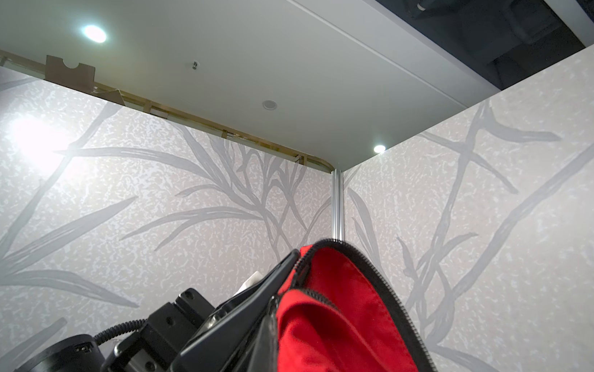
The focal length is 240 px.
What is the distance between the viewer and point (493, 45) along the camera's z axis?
2125 millimetres

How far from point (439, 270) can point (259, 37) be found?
1.687 meters

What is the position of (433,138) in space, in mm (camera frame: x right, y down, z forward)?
(349, -113, 667)

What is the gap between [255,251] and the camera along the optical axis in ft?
2.362

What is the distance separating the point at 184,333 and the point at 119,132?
651 mm

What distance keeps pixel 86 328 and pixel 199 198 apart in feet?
1.178

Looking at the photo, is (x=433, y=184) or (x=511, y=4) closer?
(x=433, y=184)

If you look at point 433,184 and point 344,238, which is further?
point 344,238

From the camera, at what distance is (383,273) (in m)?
0.709

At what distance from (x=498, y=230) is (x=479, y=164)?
0.136 metres

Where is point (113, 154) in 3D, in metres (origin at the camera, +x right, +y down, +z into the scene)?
(-0.474, -0.075, 0.589)

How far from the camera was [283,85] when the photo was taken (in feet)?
6.854

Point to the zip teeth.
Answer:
(385, 283)

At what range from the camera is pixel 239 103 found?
2.312 meters

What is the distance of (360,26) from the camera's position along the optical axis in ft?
5.364

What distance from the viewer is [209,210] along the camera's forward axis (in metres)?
0.680

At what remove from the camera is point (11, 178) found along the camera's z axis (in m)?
0.474
